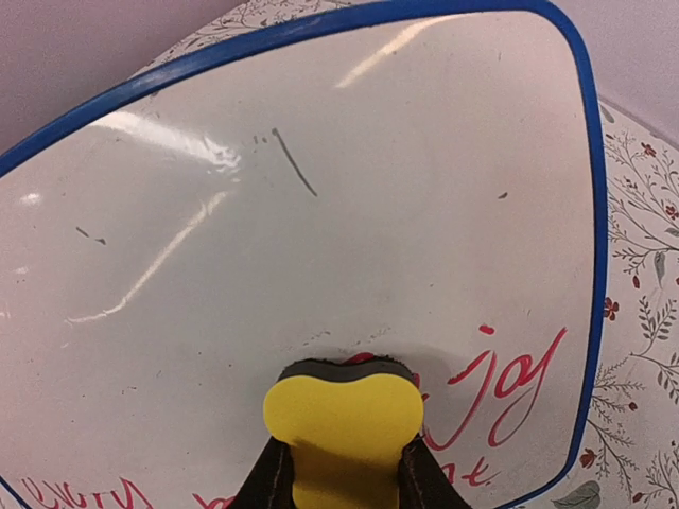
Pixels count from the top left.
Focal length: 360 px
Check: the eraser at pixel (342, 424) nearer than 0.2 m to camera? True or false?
true
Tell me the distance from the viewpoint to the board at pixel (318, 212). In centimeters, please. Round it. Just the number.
8
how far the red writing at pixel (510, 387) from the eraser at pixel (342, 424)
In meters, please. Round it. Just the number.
0.06
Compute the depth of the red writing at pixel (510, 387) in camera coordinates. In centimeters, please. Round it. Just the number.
11
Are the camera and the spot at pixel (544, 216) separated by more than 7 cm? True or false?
true
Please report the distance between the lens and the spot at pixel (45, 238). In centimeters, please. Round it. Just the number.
8
